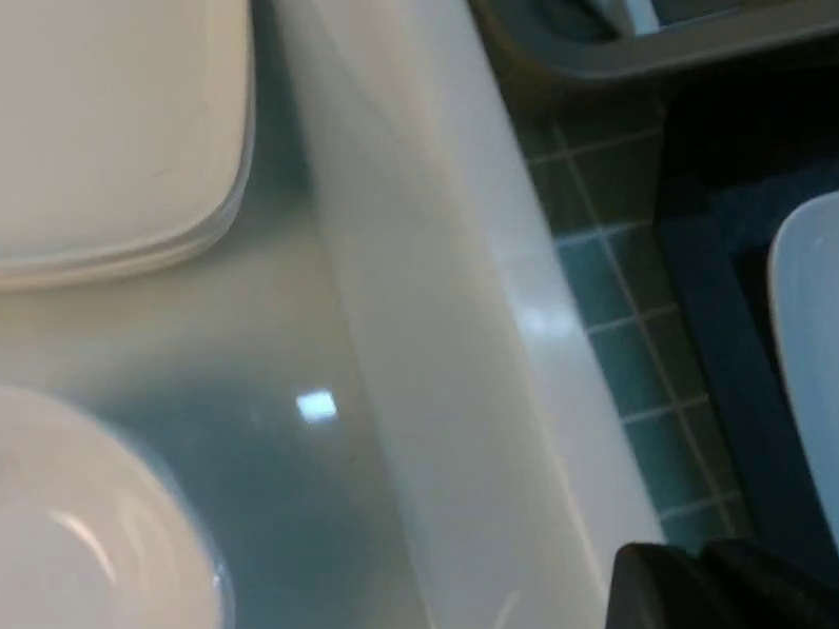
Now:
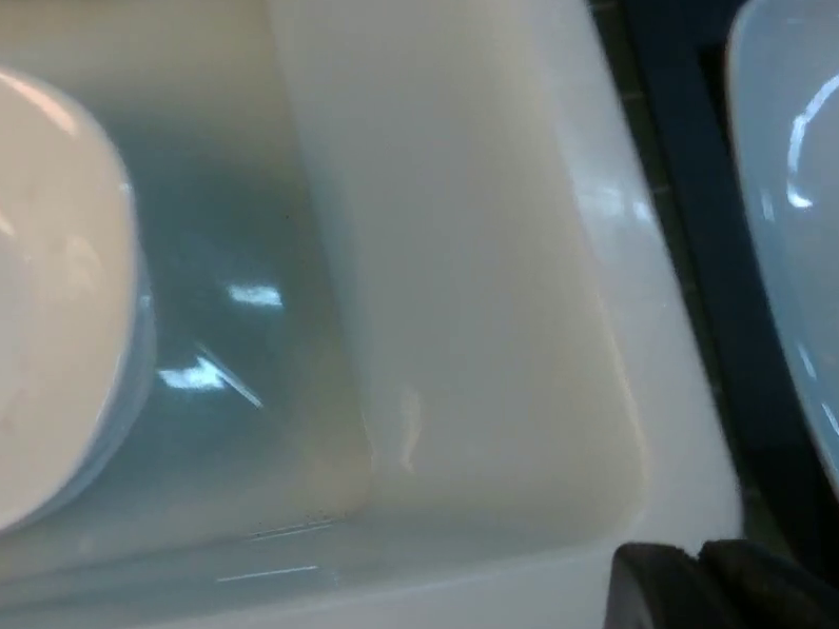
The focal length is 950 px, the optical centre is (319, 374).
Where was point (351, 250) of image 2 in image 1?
[409, 490]
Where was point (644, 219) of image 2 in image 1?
hidden
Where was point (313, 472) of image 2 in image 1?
out of view
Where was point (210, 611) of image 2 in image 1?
out of view
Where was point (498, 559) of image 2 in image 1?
out of view
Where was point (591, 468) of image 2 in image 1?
out of view
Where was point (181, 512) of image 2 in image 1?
out of view
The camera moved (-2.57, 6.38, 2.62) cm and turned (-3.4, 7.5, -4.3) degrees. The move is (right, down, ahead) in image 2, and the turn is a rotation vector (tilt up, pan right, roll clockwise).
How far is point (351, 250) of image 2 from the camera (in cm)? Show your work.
In image 1: (409, 490)
Lens distortion: small
Without the rotation = (409, 490) rotated by (3.4, -7.5, 4.3) degrees = (278, 435)
Disparity in y = 435 - 250 = 185 px
Pixels from centre = 435 - 374 = 61 px
Depth = (focal length × move down - pixels from centre × move ahead) / disparity = (950 × 6.38 - 61 × 2.62) / 185 = (6061 - 159.82) / 185 = 5901.18 / 185 = 31.9 cm
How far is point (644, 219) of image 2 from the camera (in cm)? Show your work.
In image 1: hidden, so can't triangulate
Depth by eye ≈ 20.1 cm
